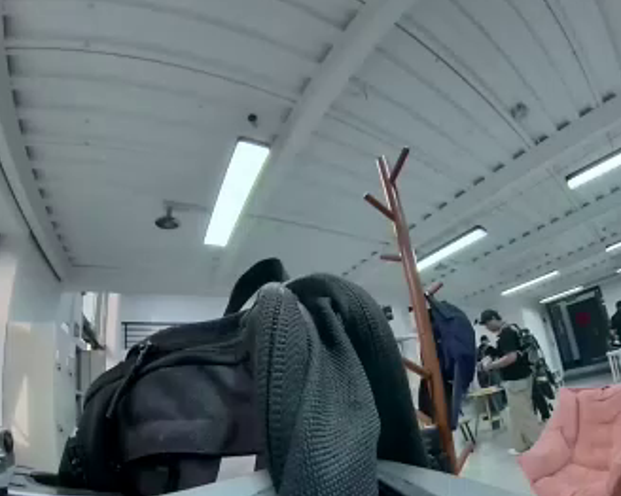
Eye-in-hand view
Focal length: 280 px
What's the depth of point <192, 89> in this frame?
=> 1.71 m
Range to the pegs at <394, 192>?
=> 0.73 m
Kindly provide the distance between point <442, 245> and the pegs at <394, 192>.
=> 3.02 m
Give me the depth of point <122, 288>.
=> 3.48 m
